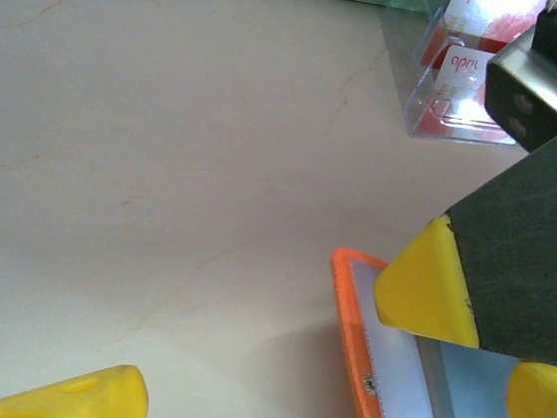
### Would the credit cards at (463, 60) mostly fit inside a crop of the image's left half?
no

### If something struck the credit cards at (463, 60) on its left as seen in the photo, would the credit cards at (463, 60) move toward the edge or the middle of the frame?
the edge

